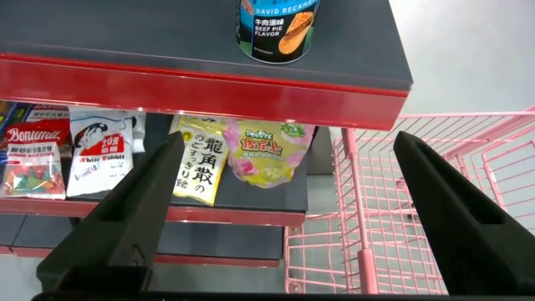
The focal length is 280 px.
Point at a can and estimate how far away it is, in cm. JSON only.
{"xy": [273, 21], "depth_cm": 19.4}
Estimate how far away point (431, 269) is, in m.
1.005
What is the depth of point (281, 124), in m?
0.485
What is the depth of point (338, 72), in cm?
22.9
